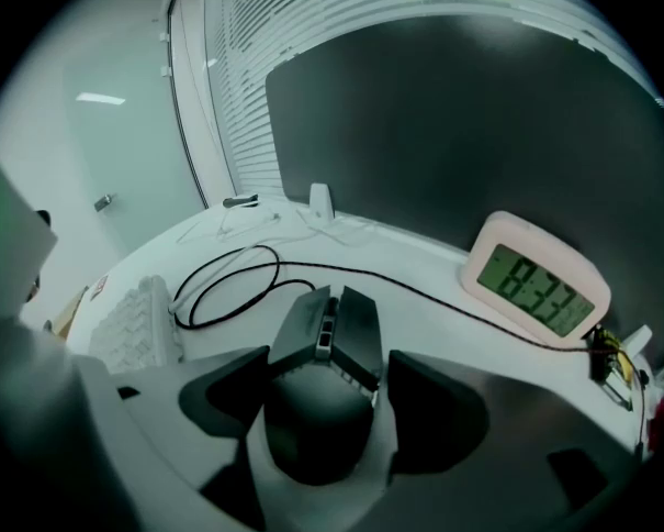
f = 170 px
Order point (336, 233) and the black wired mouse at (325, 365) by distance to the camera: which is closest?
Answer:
The black wired mouse at (325, 365)
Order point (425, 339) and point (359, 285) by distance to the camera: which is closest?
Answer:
Point (425, 339)
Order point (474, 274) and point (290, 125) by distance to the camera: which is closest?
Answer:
Point (474, 274)
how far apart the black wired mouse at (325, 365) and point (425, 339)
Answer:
7.7 cm
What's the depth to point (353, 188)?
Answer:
21.3 cm
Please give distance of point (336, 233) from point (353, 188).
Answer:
6.7 cm
